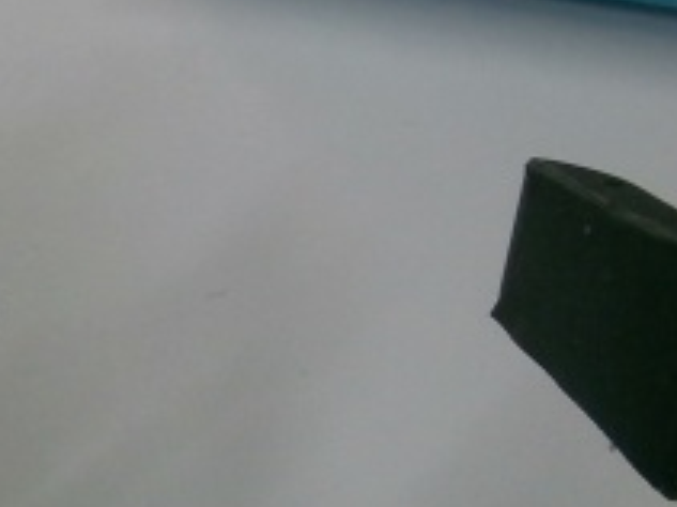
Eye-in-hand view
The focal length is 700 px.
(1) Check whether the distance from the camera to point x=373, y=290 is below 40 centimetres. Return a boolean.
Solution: true
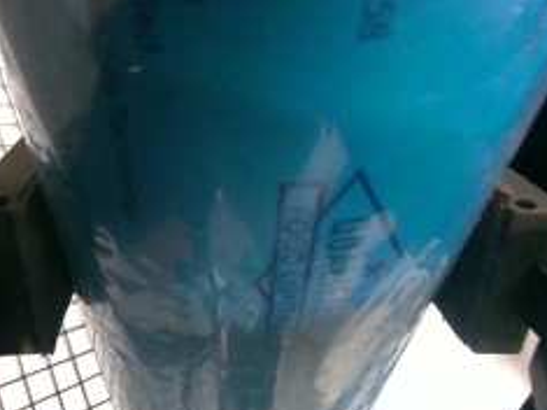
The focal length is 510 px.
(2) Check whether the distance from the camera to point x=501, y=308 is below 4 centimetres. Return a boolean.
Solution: false
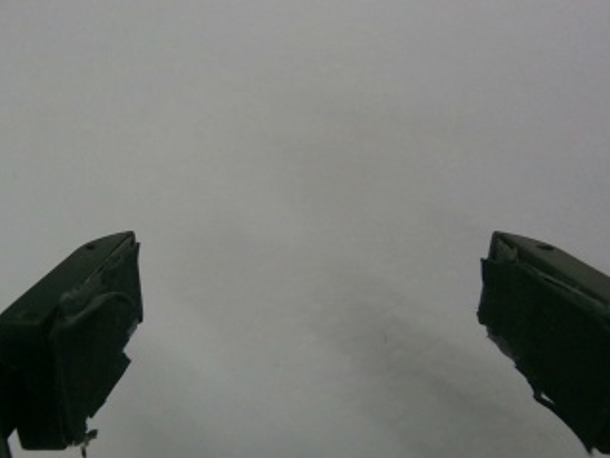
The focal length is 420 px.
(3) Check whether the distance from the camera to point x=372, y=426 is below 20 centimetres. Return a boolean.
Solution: true
